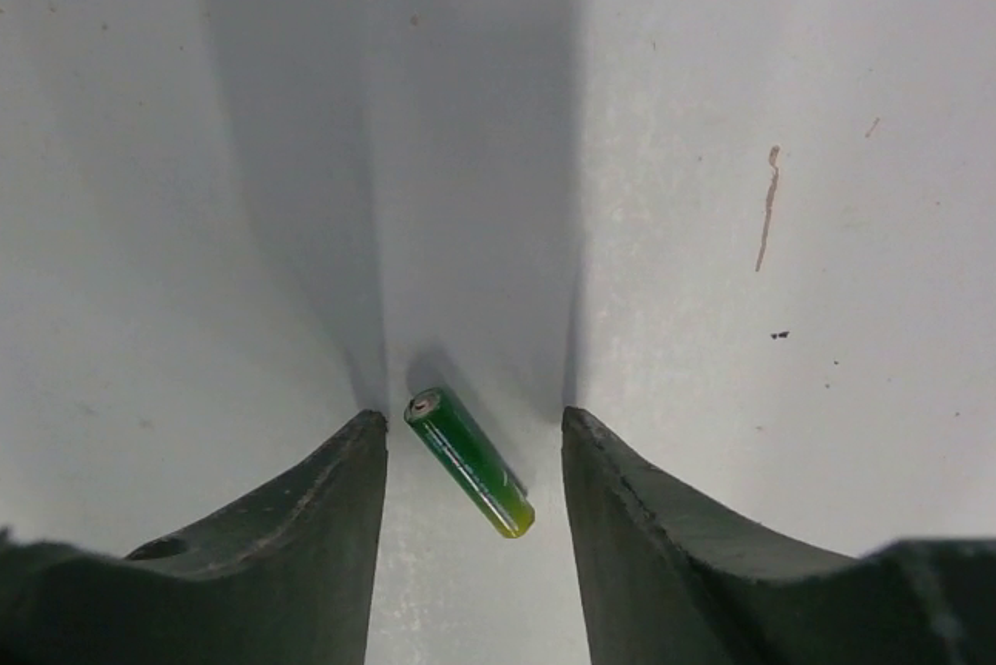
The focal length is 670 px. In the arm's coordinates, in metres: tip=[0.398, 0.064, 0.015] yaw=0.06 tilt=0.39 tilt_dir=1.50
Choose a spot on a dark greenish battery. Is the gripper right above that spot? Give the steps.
Dark greenish battery: pixel (435, 417)
Where the gripper would land: (473, 419)
Gap right in the image ≈ -0.008 m
Gap up in the image ≈ 0.004 m
Image right, in the arm's axes = (cos(yaw), sin(yaw)) = (cos(0.06), sin(0.06)) = (0.998, 0.060)
Image up, in the arm's axes = (-sin(yaw), cos(yaw)) = (-0.060, 0.998)
Move = gap right × image right + gap up × image up = -0.008 × (0.998, 0.060) + 0.004 × (-0.060, 0.998) = (-0.008, 0.004) m
Target = tip + move = (0.398, 0.064) + (-0.008, 0.004) = (0.390, 0.068) m
Distance to move = √((-0.008)² + 0.004²) = 0.009 m
Lined up (within 0.02 m)? 0.009 < 0.02, so yes
